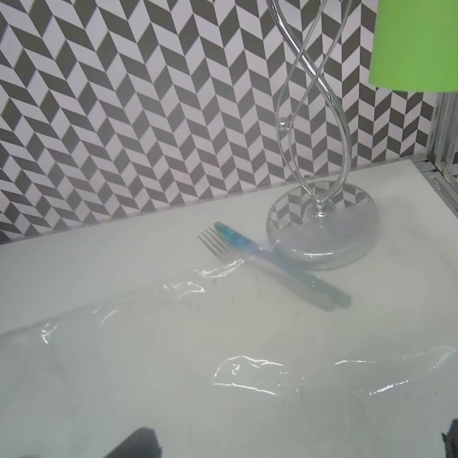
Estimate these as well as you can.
Measured at the fingertips, my distance to the fork at x=221, y=244 is 320 mm.
